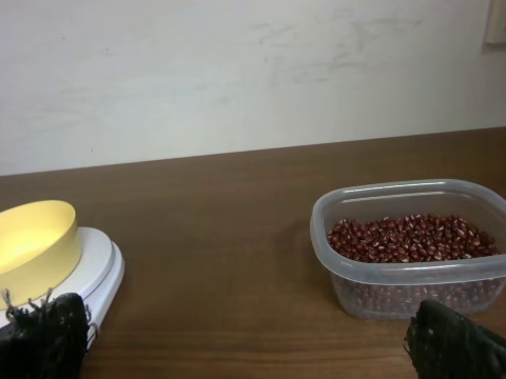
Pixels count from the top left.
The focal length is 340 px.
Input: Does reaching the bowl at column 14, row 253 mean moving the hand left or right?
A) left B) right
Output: A
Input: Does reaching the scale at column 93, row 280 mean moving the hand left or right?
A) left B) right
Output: A
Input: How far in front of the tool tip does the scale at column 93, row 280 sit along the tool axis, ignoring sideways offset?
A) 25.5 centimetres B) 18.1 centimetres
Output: B
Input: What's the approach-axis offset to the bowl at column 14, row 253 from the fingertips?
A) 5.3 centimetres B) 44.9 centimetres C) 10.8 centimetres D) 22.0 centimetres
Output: D
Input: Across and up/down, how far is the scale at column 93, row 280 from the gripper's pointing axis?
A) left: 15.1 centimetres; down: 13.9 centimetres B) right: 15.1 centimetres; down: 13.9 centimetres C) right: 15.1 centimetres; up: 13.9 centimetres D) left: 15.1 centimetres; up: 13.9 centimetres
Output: A
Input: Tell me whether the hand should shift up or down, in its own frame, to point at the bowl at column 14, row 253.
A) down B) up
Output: A
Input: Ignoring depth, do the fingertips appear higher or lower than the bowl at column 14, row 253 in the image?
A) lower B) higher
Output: A
